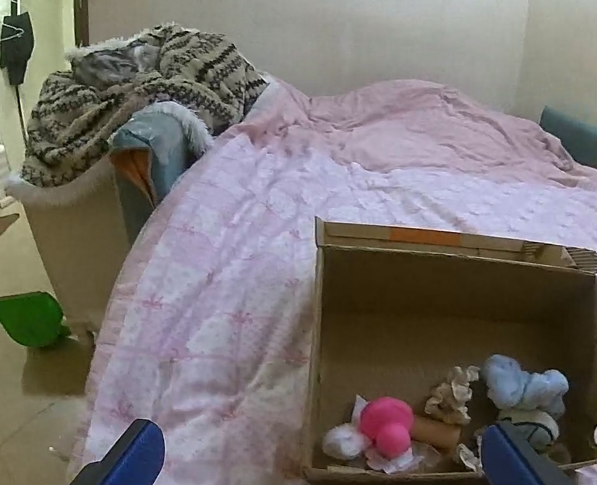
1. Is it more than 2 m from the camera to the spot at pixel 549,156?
No
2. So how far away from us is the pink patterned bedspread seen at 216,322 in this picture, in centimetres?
About 42.4 cm
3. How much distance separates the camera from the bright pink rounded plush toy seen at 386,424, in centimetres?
About 28.0 cm
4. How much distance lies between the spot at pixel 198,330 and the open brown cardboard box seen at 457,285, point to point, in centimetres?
About 28.0 cm
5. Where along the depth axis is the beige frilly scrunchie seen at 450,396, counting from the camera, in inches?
About 11.9 in
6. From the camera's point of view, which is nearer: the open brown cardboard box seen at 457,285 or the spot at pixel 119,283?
The open brown cardboard box seen at 457,285
